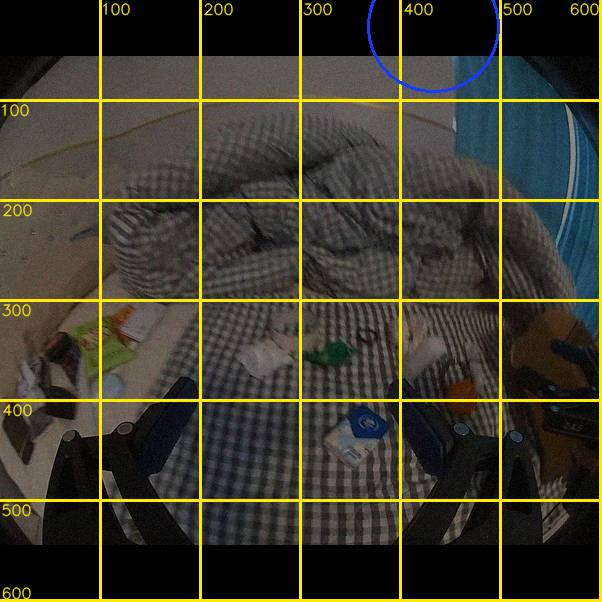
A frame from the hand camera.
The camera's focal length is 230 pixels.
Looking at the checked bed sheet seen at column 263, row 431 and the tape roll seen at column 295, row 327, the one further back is the tape roll.
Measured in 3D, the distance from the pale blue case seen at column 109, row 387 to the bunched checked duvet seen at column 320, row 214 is 501mm.
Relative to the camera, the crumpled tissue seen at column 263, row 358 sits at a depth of 326mm.
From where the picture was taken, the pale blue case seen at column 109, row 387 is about 283mm away.
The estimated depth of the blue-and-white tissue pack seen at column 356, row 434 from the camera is 244mm.
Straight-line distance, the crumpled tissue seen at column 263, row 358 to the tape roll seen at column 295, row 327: 117mm.
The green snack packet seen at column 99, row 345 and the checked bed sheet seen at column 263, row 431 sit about 325mm from each other.
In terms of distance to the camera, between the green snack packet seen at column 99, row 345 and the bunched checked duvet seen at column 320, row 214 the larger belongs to the bunched checked duvet.
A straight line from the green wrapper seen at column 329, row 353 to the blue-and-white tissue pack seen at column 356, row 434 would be 138mm long.
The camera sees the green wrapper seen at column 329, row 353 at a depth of 354mm.
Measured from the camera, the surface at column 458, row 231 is 380mm away.
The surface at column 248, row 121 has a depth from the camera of 311mm.
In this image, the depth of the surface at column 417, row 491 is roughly 192mm.
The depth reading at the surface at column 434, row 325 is 418mm.
